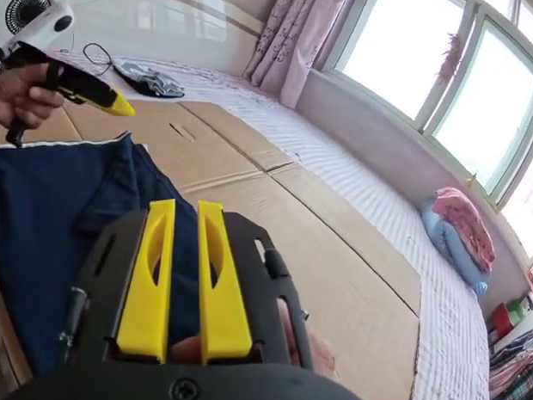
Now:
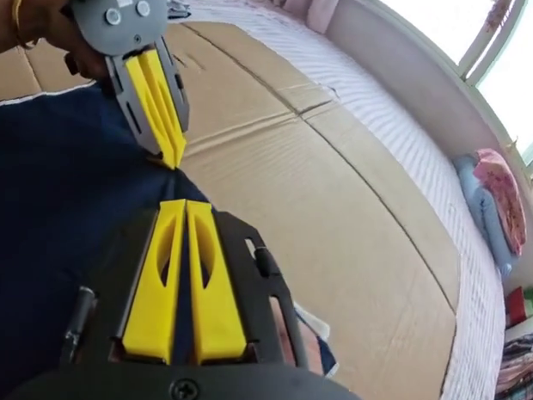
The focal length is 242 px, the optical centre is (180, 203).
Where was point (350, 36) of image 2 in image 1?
[316, 109]
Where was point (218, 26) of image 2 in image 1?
[205, 105]
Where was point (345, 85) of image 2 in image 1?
[308, 150]
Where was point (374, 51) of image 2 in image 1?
[337, 120]
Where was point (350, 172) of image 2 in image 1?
[305, 210]
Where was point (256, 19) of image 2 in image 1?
[236, 99]
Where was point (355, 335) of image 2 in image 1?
[316, 312]
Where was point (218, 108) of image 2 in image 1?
[206, 165]
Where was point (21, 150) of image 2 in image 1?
[78, 173]
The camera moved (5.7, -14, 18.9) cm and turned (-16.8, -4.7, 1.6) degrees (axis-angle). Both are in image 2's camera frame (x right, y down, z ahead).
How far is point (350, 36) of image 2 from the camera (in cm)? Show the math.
Same point in image 1: (316, 109)
Lens distortion: too large to triangulate
Depth ≈ 164.1 cm
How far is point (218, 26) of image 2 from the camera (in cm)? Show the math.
Same point in image 1: (205, 105)
Lens distortion: too large to triangulate
Depth ≈ 96.0 cm
